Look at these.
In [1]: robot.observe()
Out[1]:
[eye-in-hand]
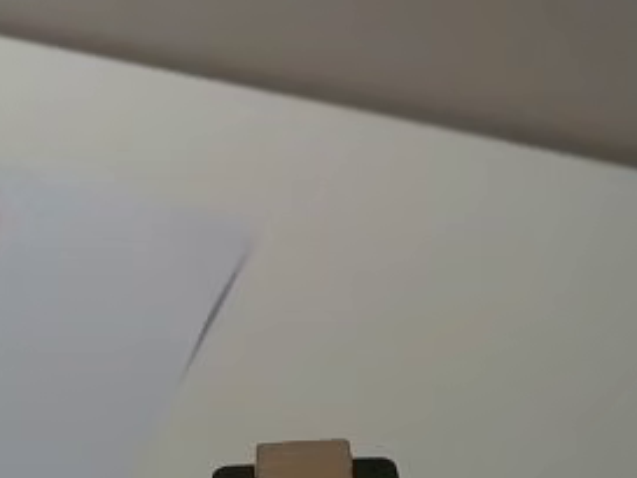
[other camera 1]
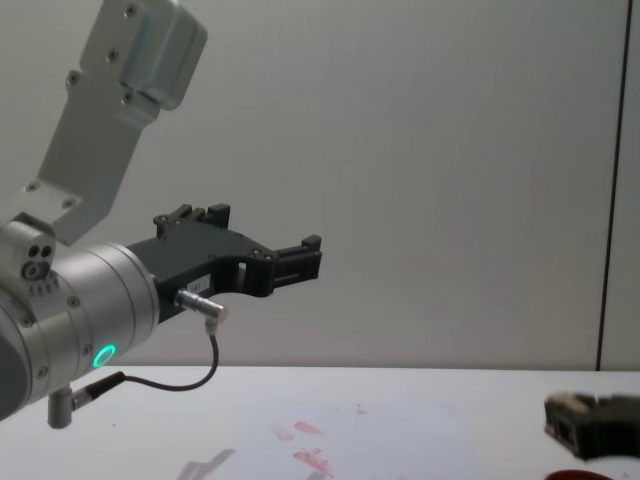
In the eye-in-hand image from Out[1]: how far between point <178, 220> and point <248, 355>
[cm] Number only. 6.5
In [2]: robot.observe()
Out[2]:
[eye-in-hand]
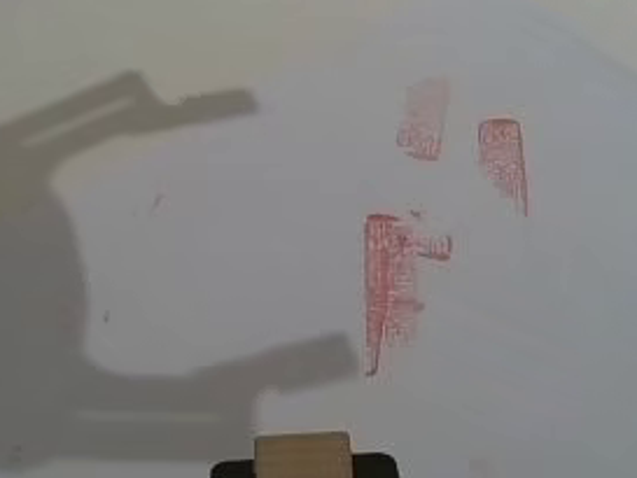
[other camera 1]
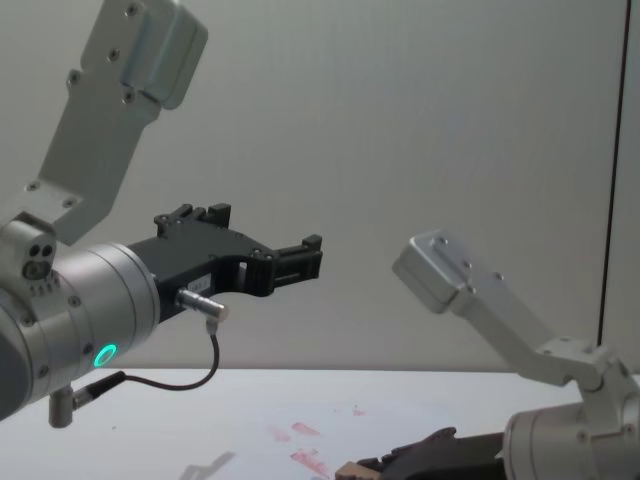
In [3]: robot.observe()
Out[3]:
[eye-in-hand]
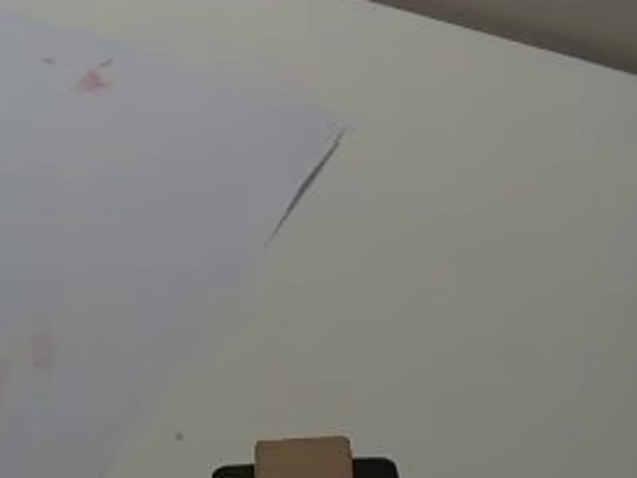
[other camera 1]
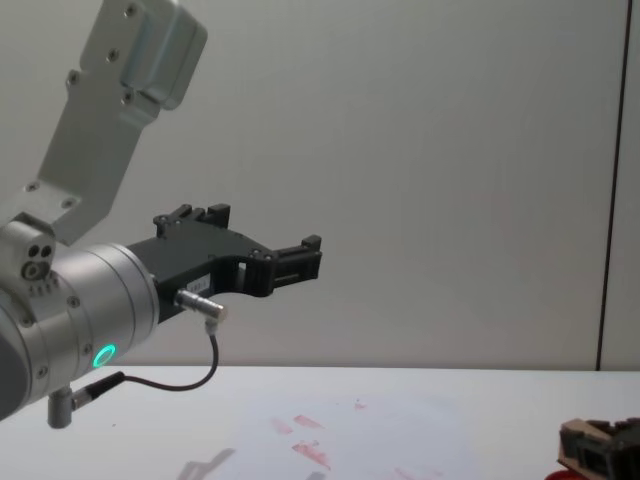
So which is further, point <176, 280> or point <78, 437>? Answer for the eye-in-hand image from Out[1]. point <176, 280>
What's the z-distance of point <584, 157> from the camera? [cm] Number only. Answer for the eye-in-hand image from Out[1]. 36.3
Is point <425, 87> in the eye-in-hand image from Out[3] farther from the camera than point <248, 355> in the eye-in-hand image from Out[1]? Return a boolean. True
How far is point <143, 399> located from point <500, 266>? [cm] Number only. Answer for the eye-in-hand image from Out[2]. 9.1
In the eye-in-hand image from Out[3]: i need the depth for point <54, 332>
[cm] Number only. 26.6
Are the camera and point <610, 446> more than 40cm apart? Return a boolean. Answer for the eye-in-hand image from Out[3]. False
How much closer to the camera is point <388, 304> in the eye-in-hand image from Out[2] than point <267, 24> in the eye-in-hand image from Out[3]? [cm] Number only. 15.1
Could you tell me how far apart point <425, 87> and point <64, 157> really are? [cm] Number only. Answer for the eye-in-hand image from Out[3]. 13.2
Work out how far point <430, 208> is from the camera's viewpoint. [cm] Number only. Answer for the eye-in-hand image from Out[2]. 23.5
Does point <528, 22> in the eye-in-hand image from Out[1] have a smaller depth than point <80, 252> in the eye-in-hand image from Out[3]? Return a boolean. False
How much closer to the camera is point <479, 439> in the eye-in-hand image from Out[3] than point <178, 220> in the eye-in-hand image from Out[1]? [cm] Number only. 7.3
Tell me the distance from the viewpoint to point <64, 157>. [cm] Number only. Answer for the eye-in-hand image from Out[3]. 31.4
